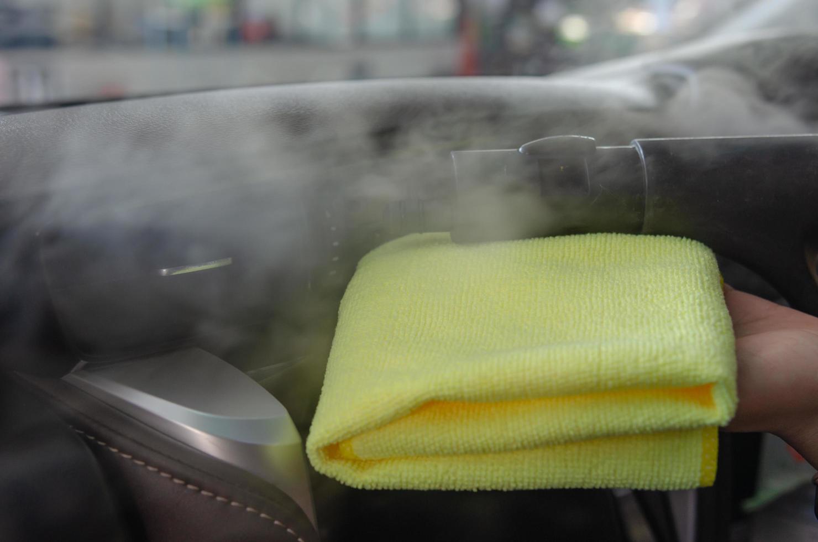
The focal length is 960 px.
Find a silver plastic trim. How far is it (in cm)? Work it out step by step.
Position in the image: (208, 412)
Opposite edges: (80, 365), (306, 466)
Size in the image = √((306 - 80)² + (466 - 365)²) = 248 px
Actual size ≈ 12.5 cm
Distance = focal length · actual size / size in the image = 960 · 12.5 / 248 = 48.4 cm
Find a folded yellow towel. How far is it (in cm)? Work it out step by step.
Position in the image: (529, 364)
Opposite edges: (326, 381), (732, 351)
Size in the image = √((732 - 326)² + (381 - 351)²) = 407 px
Actual size ≈ 18.9 cm
Distance = focal length · actual size / size in the image = 960 · 18.9 / 407 = 44.6 cm
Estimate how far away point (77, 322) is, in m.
0.489
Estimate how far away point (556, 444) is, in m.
0.443
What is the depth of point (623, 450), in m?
0.441
